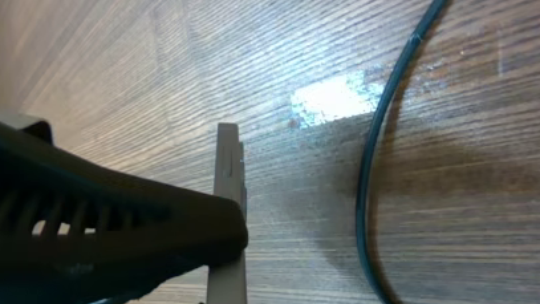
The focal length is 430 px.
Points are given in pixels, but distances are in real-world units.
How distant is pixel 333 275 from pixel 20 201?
0.140 meters

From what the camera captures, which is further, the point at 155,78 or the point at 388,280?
the point at 155,78

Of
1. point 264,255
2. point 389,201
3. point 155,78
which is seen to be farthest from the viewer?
point 155,78

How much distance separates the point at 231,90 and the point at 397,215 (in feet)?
0.360

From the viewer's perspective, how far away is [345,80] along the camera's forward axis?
7.27 inches

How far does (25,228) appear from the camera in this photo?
81 millimetres

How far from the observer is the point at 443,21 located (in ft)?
0.516

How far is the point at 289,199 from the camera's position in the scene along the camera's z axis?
0.684 ft

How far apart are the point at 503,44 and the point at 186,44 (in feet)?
0.565

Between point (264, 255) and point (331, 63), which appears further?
point (264, 255)

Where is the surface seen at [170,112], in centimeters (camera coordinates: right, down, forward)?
(-6.5, -2.6, 27.5)

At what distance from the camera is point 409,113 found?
167mm

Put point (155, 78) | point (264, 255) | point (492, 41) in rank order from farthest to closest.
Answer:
1. point (155, 78)
2. point (264, 255)
3. point (492, 41)

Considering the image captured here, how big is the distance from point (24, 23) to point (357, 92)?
44.7 centimetres

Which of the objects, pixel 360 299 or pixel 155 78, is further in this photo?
pixel 155 78

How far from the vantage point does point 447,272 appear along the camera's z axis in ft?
0.521

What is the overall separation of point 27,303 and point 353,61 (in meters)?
0.152

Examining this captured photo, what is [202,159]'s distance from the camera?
0.831 feet

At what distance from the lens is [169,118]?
0.276 m

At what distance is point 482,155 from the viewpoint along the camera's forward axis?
0.492 feet

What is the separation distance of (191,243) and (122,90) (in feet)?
0.869

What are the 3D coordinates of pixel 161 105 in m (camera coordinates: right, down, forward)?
(-0.073, -0.031, 0.282)

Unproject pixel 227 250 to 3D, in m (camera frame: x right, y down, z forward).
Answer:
(-0.008, 0.019, 0.084)
